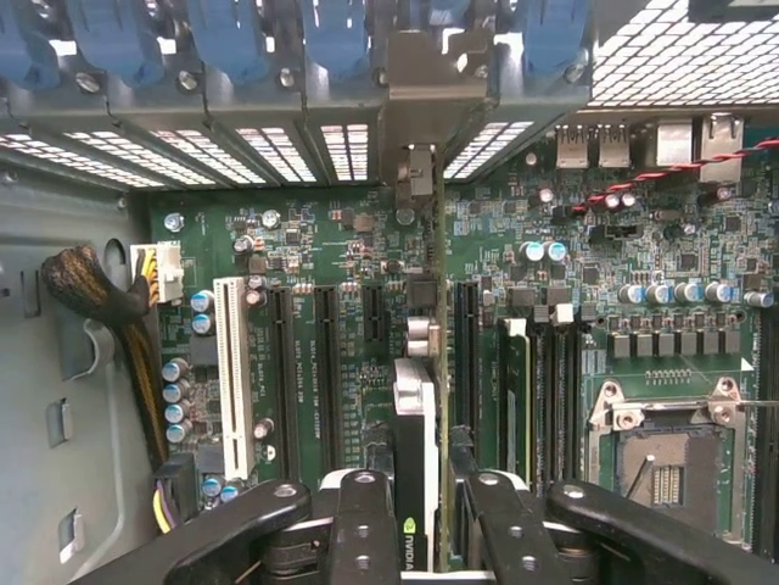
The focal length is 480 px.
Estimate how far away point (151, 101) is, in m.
0.099
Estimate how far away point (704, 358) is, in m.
0.222
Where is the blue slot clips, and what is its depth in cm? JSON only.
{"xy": [233, 37], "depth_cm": 8.7}
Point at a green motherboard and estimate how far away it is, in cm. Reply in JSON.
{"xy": [354, 244], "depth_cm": 21.2}
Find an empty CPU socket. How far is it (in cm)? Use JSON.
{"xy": [670, 457], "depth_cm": 22.4}
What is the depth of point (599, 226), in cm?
21.4
